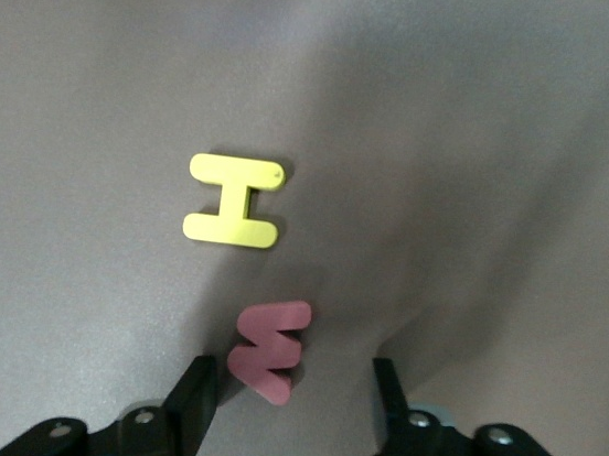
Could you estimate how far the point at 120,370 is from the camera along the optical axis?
15.5 centimetres

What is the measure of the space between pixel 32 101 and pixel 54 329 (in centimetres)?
8.2

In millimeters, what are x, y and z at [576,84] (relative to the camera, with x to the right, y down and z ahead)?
(95, -51, 146)

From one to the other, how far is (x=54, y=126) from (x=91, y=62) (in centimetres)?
2.6

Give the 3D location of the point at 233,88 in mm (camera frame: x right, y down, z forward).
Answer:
(-25, -49, 151)

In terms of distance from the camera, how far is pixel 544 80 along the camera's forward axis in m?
0.146

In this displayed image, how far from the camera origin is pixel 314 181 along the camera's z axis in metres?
0.150

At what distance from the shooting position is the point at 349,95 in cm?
14.9

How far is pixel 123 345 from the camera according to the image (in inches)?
6.11

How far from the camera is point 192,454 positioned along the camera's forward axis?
0.133 m

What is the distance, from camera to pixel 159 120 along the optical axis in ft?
0.499

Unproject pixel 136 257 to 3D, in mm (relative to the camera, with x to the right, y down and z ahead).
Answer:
(-60, 10, 154)

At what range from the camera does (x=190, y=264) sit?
0.153 m

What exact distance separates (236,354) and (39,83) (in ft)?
0.387

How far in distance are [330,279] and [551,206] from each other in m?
0.082

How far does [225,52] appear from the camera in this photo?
0.150m

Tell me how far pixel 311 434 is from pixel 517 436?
0.075 metres

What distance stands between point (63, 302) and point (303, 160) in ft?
0.328
